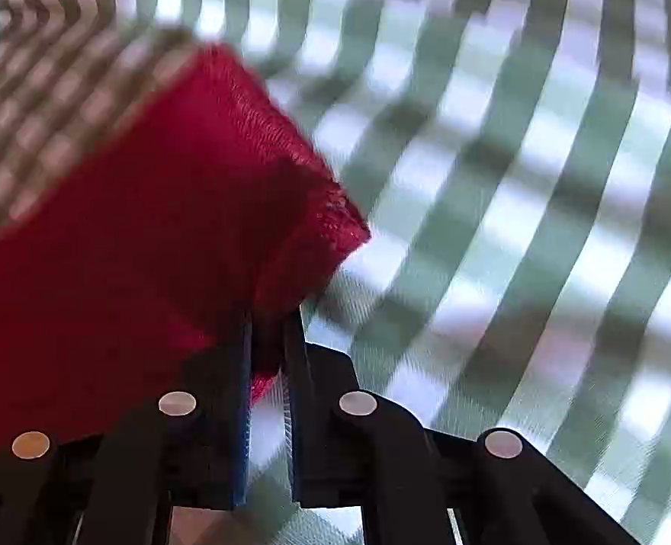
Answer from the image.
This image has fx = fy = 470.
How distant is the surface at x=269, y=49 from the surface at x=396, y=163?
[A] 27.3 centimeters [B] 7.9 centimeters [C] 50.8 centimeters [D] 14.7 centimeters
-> B
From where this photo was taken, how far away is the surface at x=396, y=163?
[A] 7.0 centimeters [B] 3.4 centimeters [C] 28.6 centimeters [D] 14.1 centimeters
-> D
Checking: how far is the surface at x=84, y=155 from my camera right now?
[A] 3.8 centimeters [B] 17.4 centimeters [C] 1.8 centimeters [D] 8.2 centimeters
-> B
